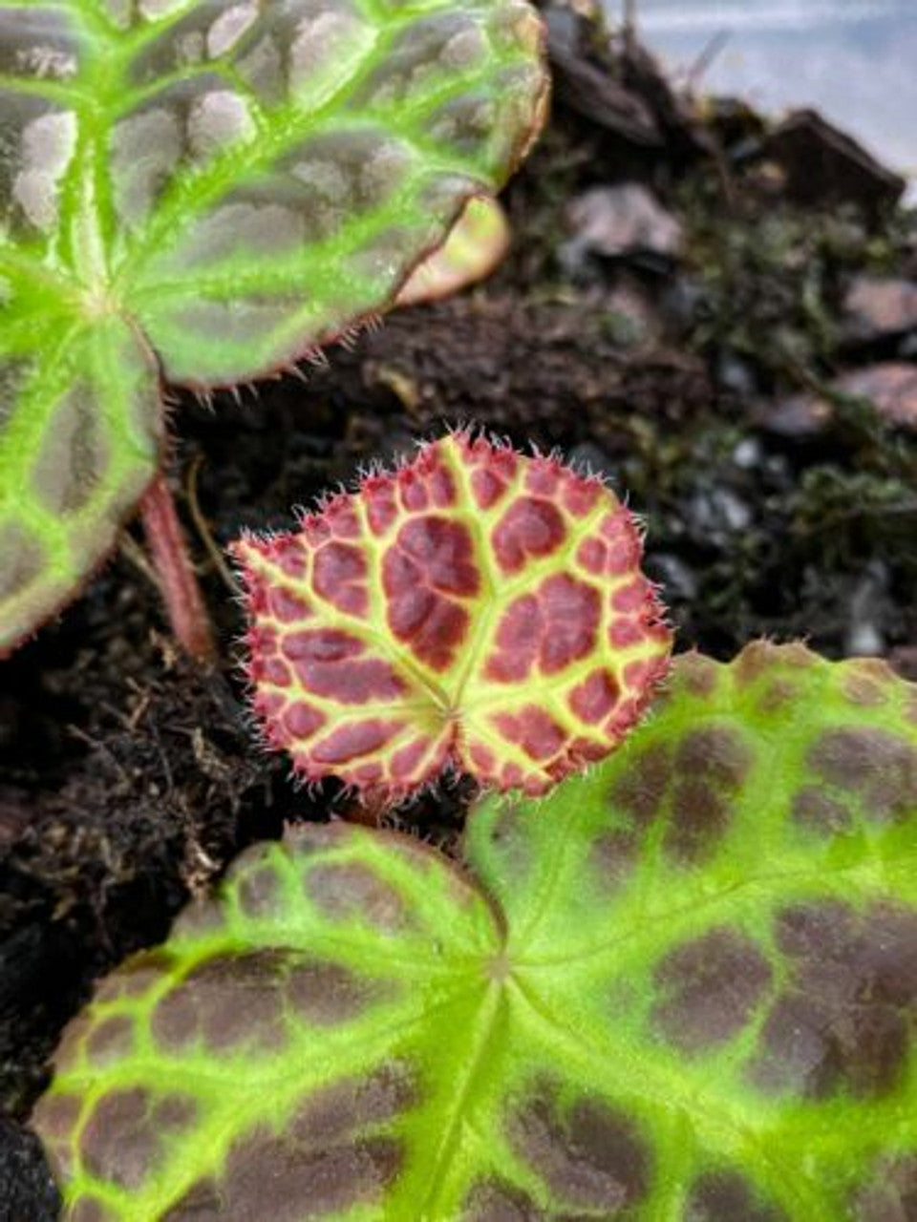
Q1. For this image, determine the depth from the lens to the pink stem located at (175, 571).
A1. 18.4 centimeters

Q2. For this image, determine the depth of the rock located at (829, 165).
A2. 24.0 centimeters

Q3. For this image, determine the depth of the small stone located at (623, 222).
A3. 23.6 centimeters

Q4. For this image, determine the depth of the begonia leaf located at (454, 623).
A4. 16.3 centimeters

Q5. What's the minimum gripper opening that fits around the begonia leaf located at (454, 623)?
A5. 2.7 centimeters

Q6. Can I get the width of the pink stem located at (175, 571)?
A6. 0.3 centimeters

